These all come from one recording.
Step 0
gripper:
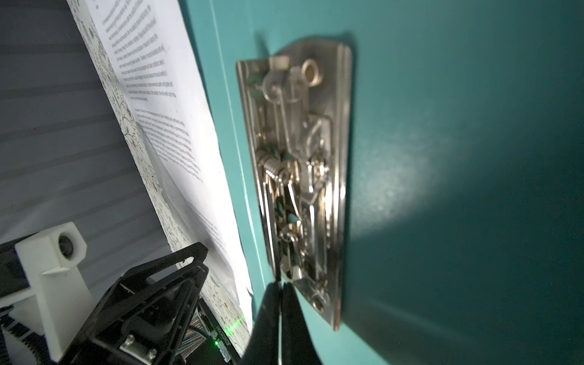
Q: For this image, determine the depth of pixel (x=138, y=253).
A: 54 cm
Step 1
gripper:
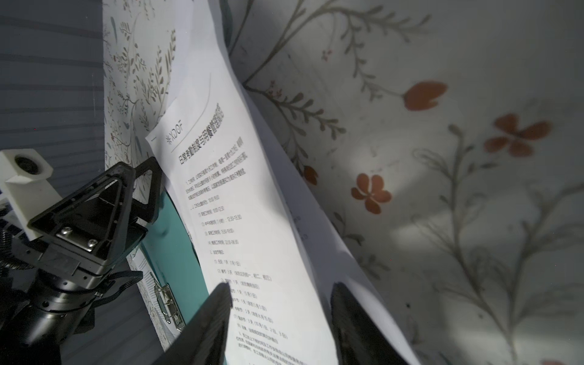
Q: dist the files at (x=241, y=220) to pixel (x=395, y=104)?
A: 11 cm
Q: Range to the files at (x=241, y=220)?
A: 14 cm
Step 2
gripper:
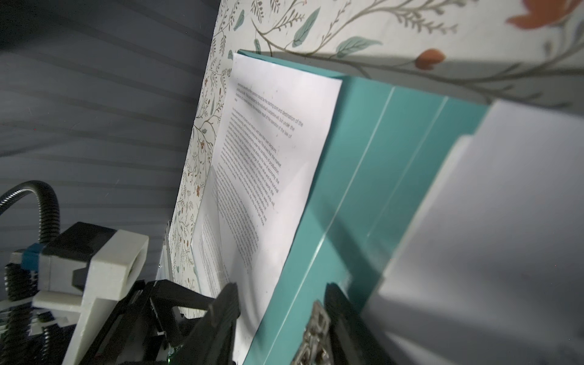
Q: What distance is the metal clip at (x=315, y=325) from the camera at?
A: 9 cm
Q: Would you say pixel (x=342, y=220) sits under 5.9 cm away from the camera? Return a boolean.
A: False
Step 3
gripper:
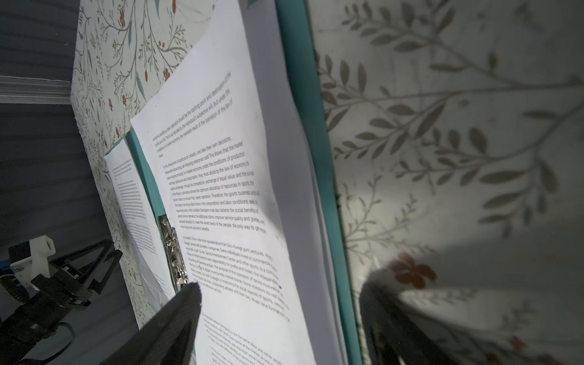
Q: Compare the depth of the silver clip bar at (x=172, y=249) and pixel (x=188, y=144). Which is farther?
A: The silver clip bar at (x=172, y=249)
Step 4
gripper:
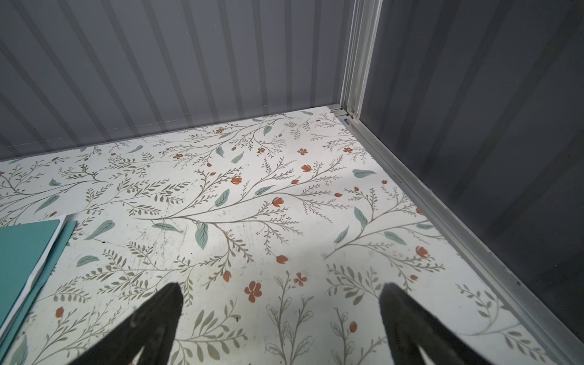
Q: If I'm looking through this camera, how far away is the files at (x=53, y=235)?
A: 24 cm
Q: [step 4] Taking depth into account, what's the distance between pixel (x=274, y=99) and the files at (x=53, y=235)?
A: 41 cm
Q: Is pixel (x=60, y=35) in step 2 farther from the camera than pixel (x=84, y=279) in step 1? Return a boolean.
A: True
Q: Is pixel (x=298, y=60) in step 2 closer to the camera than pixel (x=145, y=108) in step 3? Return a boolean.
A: True
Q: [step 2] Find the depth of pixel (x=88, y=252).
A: 12 cm
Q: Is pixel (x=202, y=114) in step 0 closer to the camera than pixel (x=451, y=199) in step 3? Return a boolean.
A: False
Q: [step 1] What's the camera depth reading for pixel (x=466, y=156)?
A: 7 cm
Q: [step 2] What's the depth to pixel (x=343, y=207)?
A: 12 cm
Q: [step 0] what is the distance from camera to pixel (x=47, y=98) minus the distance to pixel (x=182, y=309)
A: 17 cm
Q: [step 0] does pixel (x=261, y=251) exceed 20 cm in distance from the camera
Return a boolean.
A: False
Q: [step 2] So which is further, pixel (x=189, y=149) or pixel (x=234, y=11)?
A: Pixel (x=189, y=149)
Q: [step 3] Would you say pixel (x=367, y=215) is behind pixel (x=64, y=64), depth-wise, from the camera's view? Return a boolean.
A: False
